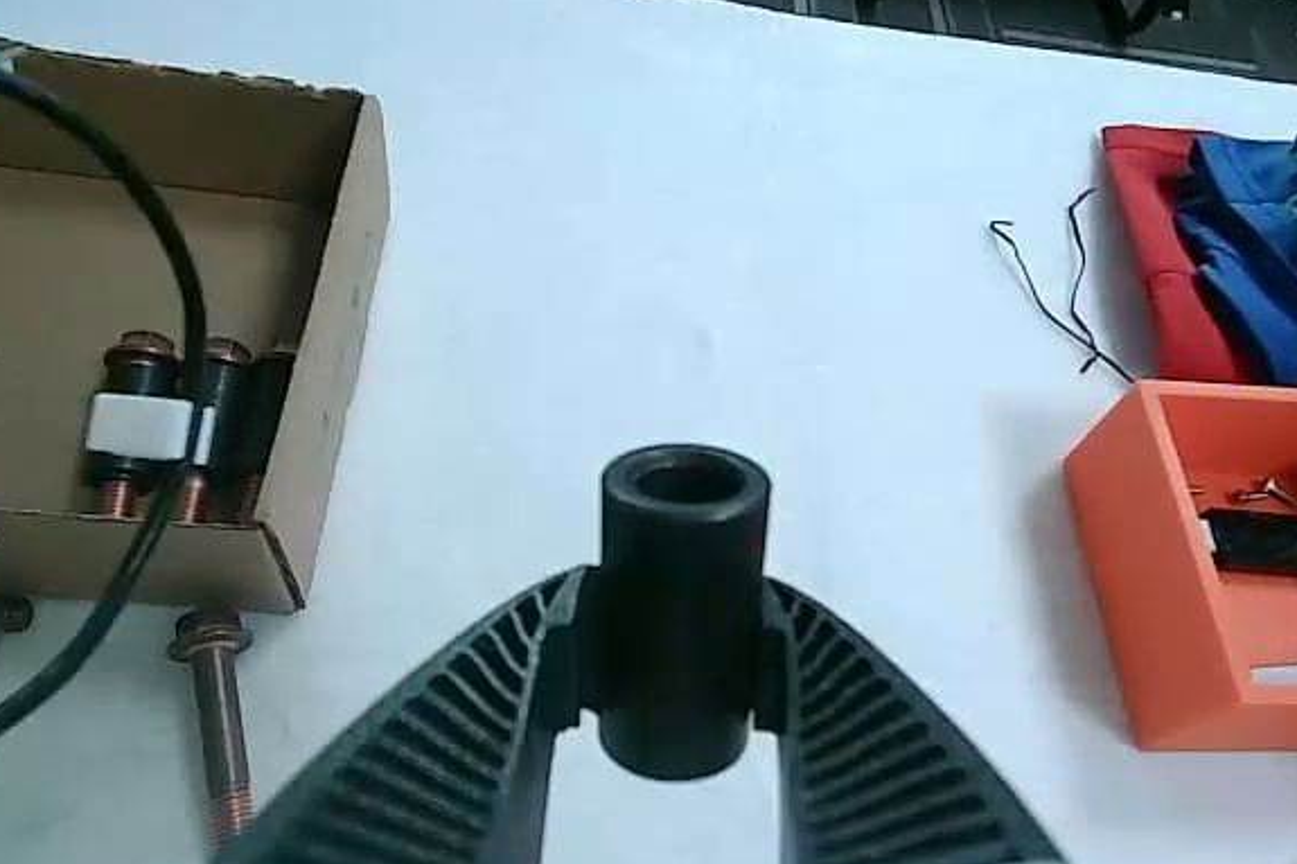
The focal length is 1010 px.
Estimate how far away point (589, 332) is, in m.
0.354
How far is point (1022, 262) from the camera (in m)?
0.417
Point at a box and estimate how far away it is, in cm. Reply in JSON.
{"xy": [341, 298], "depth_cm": 29.8}
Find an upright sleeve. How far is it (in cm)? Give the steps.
Location: (680, 603)
Endpoints: (603, 611), (763, 615)
Span in pixels = √((763 - 603)² + (615 - 611)²) = 160 px
Real span ≈ 2.0 cm
Distance = focal length · real span / span in pixels = 1010 · 2.0 / 160 = 12.6 cm
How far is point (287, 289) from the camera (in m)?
0.336
